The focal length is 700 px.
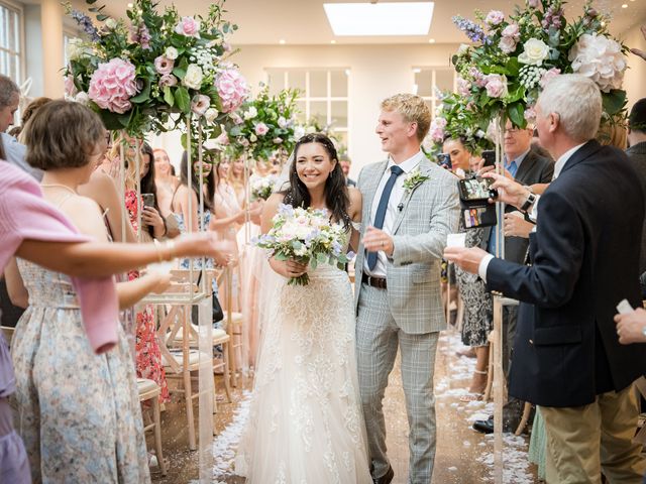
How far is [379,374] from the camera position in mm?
3439

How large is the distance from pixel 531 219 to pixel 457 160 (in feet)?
10.9

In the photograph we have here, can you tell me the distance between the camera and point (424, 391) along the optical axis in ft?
11.1

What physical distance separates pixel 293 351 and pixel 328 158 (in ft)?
3.22

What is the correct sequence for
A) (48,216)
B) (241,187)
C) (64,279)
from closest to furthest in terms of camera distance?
(48,216) < (64,279) < (241,187)

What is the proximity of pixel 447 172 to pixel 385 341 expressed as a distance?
2.88ft

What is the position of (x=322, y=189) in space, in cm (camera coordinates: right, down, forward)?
(0, -27, 363)

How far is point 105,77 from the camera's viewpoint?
2.99 meters

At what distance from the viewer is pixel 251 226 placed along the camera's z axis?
7.44m

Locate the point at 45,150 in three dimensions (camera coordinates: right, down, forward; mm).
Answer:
(-819, -270, 2076)

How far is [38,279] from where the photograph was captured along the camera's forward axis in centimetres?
214

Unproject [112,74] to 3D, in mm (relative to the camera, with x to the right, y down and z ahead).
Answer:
(-901, -720, 3008)

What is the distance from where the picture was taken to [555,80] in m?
2.50

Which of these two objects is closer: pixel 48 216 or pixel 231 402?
pixel 48 216

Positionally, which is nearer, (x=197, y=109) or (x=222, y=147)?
(x=197, y=109)

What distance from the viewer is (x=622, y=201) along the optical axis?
2.41m

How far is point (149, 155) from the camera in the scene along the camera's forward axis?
14.7ft

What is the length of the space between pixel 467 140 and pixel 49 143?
166 inches

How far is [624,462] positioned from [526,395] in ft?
1.72

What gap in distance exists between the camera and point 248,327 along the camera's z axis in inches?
239

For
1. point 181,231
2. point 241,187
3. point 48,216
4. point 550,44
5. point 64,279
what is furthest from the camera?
point 241,187

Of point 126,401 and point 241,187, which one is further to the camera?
point 241,187

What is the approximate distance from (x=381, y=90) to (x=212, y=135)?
1081cm
